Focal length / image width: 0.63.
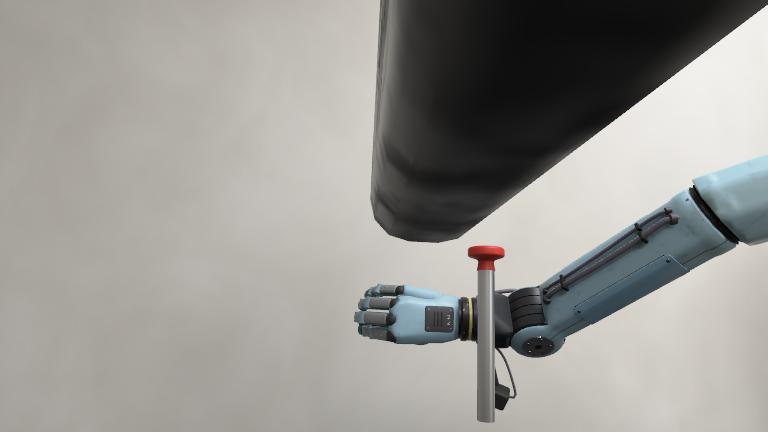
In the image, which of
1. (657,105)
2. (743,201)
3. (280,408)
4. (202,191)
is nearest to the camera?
(743,201)

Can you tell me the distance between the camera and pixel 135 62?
122.2cm

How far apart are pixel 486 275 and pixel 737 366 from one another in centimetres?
96.0

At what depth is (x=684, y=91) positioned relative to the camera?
1.297 metres

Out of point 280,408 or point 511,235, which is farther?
point 511,235

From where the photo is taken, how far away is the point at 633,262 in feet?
1.816

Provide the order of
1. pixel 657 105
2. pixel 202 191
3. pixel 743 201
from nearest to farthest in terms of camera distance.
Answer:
1. pixel 743 201
2. pixel 202 191
3. pixel 657 105

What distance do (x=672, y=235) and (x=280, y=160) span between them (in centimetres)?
88.4

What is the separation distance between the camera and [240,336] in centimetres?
110.5

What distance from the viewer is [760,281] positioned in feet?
3.949

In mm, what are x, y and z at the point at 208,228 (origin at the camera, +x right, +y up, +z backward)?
(-410, -29, -1150)

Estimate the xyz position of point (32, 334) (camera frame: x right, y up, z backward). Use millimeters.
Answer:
(-772, -260, -1080)

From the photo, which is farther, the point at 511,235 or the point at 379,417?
the point at 511,235

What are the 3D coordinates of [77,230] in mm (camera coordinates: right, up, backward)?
(-705, -33, -1131)

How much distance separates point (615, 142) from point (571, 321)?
0.805 m

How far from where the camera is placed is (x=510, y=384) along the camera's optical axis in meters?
1.119

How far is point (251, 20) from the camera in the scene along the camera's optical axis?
126.4 cm

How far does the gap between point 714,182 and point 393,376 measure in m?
0.787

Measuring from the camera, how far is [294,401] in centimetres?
108.5

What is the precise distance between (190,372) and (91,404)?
21.4 centimetres

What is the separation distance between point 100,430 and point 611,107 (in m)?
1.249

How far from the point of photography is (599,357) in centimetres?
114.4

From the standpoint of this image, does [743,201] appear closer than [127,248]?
Yes
